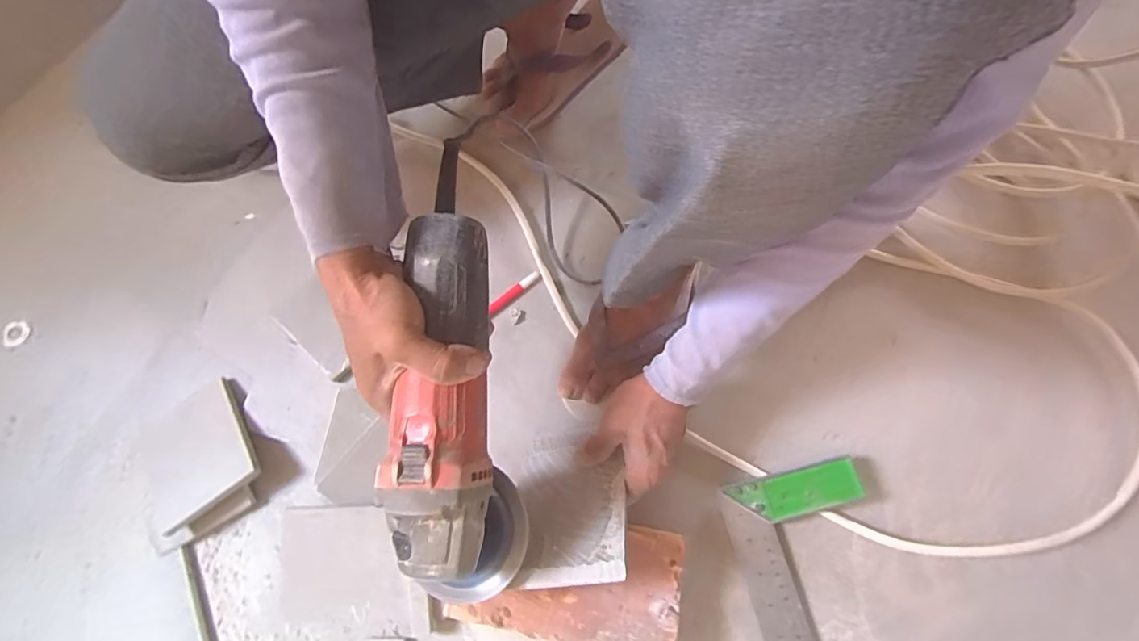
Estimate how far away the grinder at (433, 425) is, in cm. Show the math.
Endpoints: (411, 222), (466, 603)
Physical size ≈ 26.4 cm
Size in the image = √((466 - 411)² + (603 - 222)²) = 385 px
Focal length ≈ 500 px
Distance from the camera = focal length × physical size / size in the image = 500 × 26.4 / 385 = 34.3 cm
